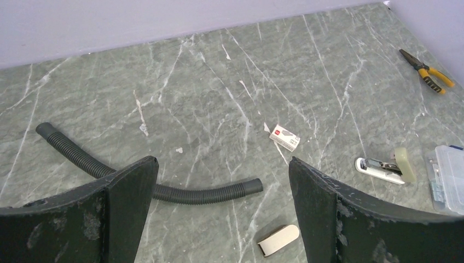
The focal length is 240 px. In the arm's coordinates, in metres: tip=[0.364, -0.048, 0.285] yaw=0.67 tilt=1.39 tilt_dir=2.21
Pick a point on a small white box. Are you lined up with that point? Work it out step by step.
Small white box: pixel (280, 136)
Where the gripper would land if lowered straight down: (202, 222)
Error right in the picture ≈ 0.140 m
Error up in the picture ≈ 0.159 m
Picture right, in the arm's axes = (cos(yaw), sin(yaw)) = (cos(0.67), sin(0.67)) = (0.784, 0.621)
Picture up, in the arm's axes = (-sin(yaw), cos(yaw)) = (-0.621, 0.784)
Move = error right · picture right + error up · picture up = 0.140 · (0.784, 0.621) + 0.159 · (-0.621, 0.784) = (0.011, 0.212) m
New position = tip + move = (0.364, -0.048) + (0.011, 0.212) = (0.375, 0.164) m
Distance to move = √(0.011² + 0.212²) = 0.212 m
Lined up (within 0.02 m)? 0.212 ≥ 0.02, so no
